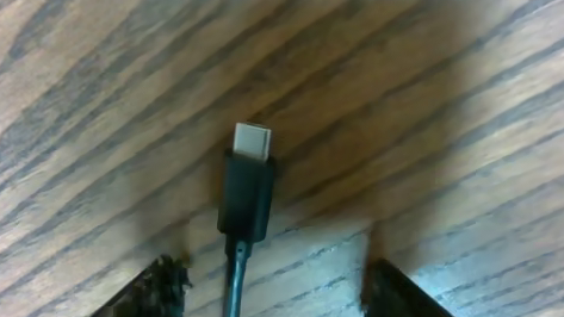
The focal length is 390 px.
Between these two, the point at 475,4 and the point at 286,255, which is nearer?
the point at 475,4

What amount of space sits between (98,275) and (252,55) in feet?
0.241

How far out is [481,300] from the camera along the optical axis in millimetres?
97

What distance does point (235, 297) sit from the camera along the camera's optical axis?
10.2 centimetres

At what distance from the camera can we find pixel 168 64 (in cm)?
8.4

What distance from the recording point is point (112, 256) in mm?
103

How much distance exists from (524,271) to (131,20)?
107 mm

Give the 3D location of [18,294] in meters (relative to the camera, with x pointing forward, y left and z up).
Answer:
(0.111, 0.075, -0.039)

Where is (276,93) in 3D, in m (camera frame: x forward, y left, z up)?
(0.084, 0.001, 0.014)

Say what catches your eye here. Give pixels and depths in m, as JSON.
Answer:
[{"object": "charger", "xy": [246, 193], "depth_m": 0.088}]

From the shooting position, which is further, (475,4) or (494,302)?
(494,302)

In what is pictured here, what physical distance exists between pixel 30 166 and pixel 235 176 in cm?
5.3

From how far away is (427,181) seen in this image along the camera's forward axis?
0.087 m

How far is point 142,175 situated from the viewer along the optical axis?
9.4cm

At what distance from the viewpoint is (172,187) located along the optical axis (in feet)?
0.309

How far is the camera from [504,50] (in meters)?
0.076

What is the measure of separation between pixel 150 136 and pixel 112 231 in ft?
0.096
